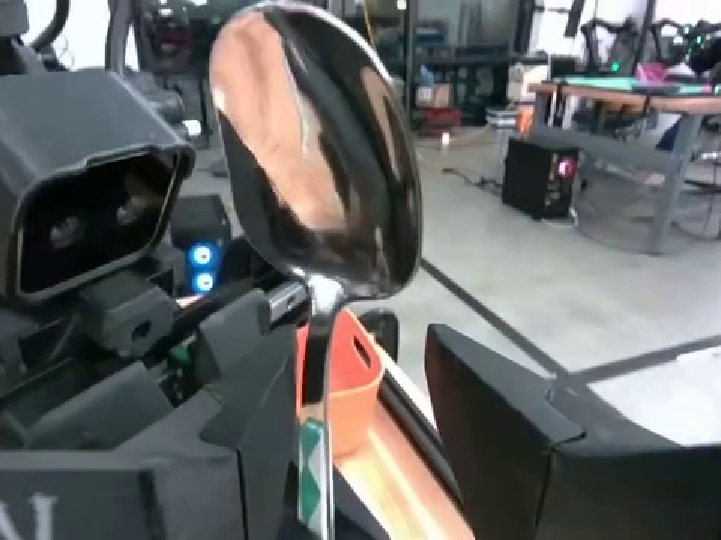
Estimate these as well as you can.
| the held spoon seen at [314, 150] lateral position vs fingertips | left: 1.4 centimeters |
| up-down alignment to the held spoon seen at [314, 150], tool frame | up: 3.8 centimeters |
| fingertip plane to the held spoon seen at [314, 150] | 4.0 centimeters |
